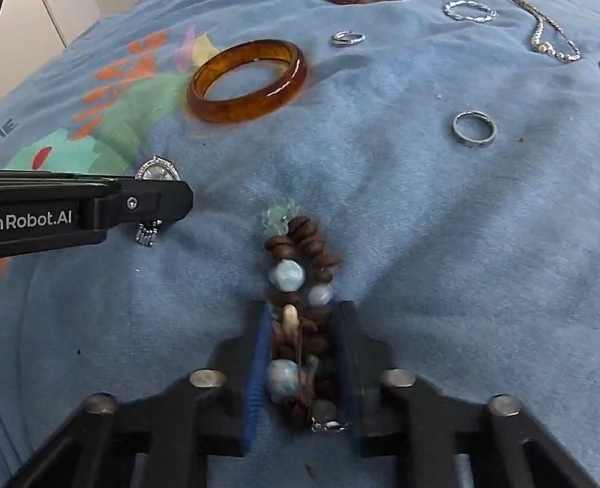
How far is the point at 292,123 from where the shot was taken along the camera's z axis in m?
0.159

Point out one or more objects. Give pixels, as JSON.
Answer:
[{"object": "brown beaded bracelet", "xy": [299, 265]}]

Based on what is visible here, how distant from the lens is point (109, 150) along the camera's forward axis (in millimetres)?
188

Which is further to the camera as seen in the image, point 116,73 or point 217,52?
point 116,73

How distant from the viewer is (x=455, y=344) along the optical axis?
0.091 meters

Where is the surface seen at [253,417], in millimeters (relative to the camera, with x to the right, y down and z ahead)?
(-11, 41, 75)

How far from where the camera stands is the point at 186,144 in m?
0.174

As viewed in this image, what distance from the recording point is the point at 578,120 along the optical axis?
0.398ft

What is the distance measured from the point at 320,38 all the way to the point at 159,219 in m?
0.155

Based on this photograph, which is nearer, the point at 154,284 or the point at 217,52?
the point at 154,284

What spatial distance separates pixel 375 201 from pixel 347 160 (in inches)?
0.97

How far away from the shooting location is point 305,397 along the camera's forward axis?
0.301ft

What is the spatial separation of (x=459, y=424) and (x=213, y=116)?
17.9 cm

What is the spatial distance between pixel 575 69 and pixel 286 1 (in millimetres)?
230

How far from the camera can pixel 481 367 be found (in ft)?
0.281

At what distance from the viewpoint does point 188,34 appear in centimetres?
25.6

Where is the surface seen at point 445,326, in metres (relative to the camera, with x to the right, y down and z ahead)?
(0.043, 0.025, 0.095)
